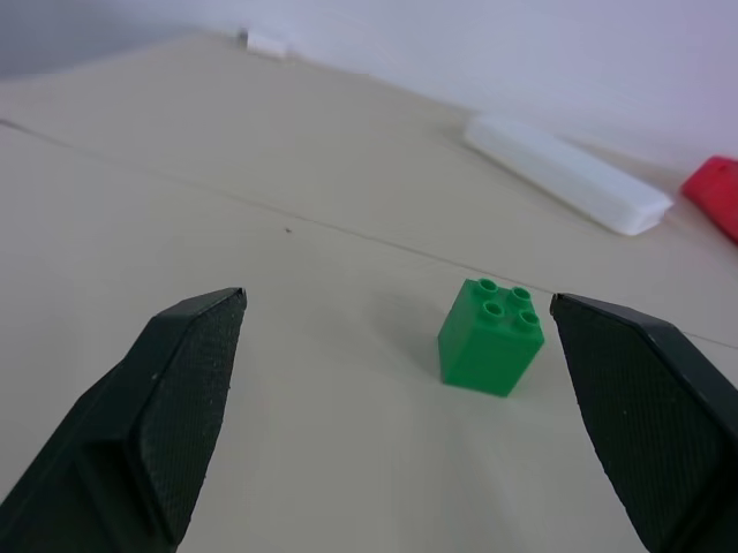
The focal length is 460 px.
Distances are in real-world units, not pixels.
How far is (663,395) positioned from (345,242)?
205 mm

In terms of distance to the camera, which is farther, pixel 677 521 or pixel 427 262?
pixel 427 262

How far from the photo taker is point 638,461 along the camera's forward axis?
0.071 m

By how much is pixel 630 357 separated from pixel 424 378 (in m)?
0.126

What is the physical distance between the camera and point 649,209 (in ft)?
1.201

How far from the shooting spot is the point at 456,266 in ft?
0.876

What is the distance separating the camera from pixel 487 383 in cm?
19.2

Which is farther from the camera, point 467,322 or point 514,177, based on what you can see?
point 514,177

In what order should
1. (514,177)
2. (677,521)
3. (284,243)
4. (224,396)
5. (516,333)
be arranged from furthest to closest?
1. (514,177)
2. (284,243)
3. (516,333)
4. (224,396)
5. (677,521)

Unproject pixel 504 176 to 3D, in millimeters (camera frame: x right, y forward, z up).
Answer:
(122, 410, 92)

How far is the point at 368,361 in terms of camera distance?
0.194m

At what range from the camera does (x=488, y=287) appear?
200 mm

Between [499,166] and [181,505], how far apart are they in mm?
415

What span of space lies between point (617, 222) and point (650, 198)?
41 mm

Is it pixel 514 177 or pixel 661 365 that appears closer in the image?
pixel 661 365

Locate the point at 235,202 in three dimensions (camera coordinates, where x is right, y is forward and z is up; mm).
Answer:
(-79, 269, 45)

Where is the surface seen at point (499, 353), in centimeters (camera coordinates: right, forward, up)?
(5.2, 18.1, -3.0)

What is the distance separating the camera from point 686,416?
0.203 ft

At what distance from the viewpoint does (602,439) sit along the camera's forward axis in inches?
3.15

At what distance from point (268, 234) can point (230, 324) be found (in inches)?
6.33

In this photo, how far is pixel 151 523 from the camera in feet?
0.207

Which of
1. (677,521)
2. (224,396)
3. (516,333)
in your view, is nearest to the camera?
(677,521)

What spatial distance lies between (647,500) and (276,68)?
554 millimetres
